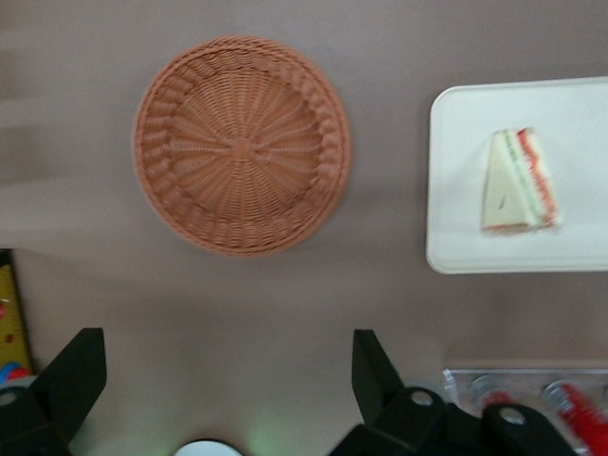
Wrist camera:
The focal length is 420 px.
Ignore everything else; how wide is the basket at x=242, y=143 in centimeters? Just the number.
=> 29.1
